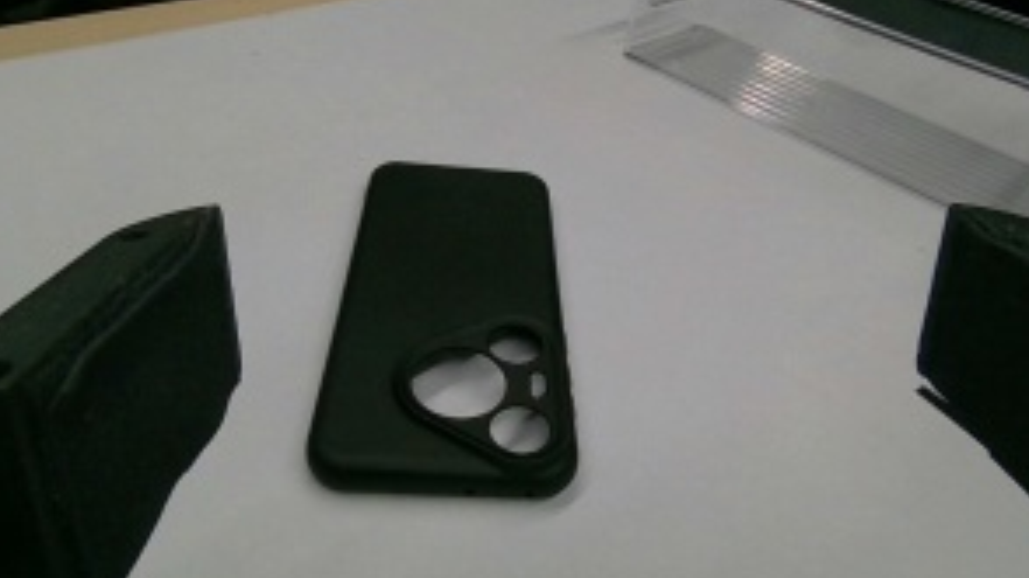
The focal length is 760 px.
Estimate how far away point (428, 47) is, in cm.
46.6
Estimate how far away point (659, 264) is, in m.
0.317
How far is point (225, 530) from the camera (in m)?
0.198
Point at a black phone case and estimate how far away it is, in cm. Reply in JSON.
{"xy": [446, 327], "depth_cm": 25.6}
